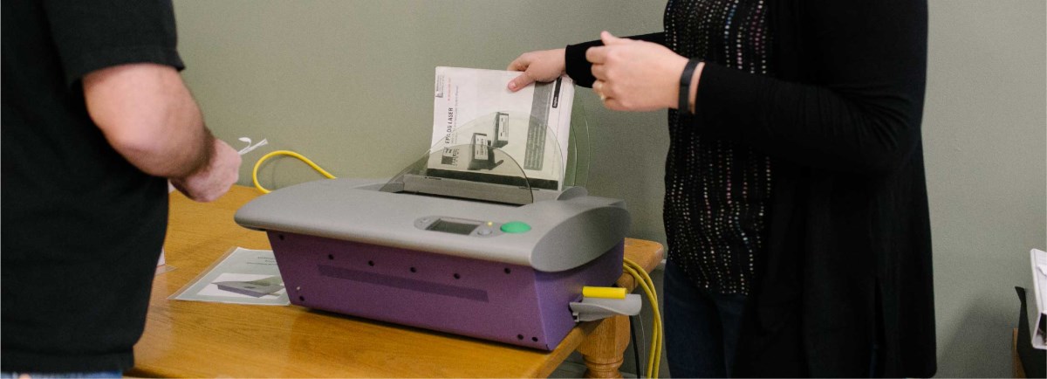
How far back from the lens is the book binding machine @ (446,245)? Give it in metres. 1.759 m
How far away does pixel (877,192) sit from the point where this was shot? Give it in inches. 61.4 in
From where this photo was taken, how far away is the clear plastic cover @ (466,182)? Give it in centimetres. 199.9 cm
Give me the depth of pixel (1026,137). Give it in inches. 79.3 in
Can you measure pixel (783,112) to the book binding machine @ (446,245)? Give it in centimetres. 54.9 cm
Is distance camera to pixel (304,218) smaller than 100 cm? nope
